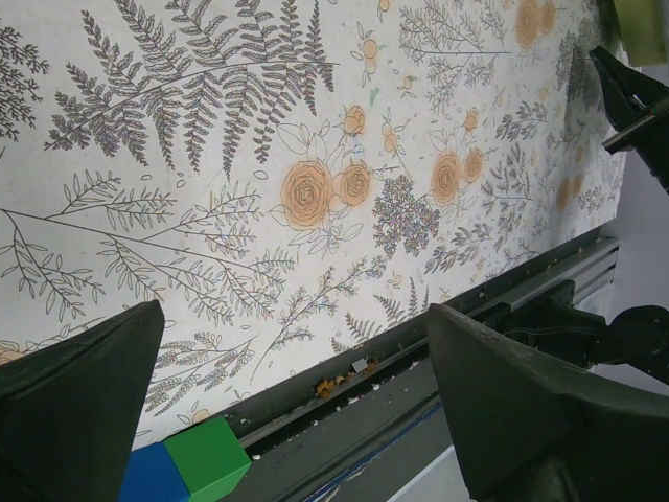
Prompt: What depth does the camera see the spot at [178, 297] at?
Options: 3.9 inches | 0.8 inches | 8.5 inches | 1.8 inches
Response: 8.5 inches

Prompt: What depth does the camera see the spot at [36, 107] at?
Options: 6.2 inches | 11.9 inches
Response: 6.2 inches

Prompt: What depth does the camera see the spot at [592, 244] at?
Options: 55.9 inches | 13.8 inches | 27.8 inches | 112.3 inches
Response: 27.8 inches

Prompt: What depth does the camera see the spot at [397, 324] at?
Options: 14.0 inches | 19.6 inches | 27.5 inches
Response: 14.0 inches

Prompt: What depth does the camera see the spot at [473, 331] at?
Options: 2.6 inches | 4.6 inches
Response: 4.6 inches

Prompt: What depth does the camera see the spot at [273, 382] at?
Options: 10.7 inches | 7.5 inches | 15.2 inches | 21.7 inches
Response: 10.7 inches

